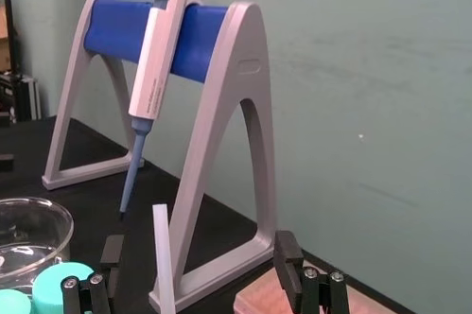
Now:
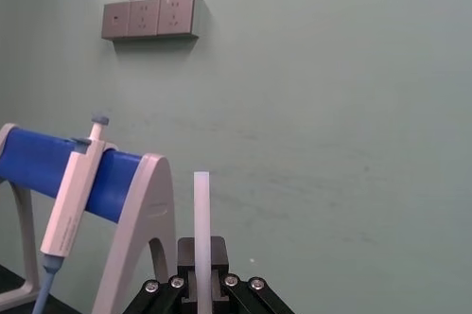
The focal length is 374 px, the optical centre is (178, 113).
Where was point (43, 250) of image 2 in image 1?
[130, 112]
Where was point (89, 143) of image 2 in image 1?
out of view
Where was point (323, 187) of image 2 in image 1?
[463, 50]
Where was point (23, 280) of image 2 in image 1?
[126, 150]
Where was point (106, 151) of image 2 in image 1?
[189, 6]
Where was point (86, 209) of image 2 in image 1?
[171, 71]
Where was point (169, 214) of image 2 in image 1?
[263, 72]
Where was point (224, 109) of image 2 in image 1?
out of view
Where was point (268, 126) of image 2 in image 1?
out of view
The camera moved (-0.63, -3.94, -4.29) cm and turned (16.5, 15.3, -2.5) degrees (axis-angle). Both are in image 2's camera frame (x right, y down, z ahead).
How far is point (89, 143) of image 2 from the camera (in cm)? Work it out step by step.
Same point in image 1: out of view, so can't triangulate
Estimated depth ≈ 38.0 cm
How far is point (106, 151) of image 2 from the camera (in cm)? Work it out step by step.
Same point in image 1: (189, 6)
Lens distortion: small
Without the rotation = (189, 6) rotated by (-16.5, -15.3, 2.5) degrees = (91, 114)
Parallax in y = 114 - 151 = -37 px
Pixels from centre = 114 - 113 = 1 px
Depth = (focal length * move down - pixels from centre * move ahead) / parallax = (374 * (-3.94) - 1 * (-4.29)) / (-37) = (-1473.56 - (-4.29)) / (-37) = -1469.27 / (-37) = 39.7 cm
